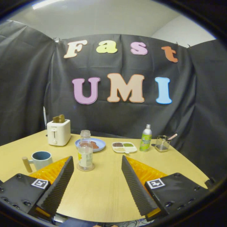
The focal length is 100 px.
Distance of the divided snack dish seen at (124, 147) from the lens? The camera is 61.8 cm from the divided snack dish seen at (124, 147).
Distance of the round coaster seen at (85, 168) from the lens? The camera is 36.9 cm from the round coaster seen at (85, 168).
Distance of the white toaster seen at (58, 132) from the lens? The camera is 54.7 cm from the white toaster seen at (58, 132).
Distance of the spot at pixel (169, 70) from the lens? The camera is 84.3 cm from the spot at pixel (169, 70).
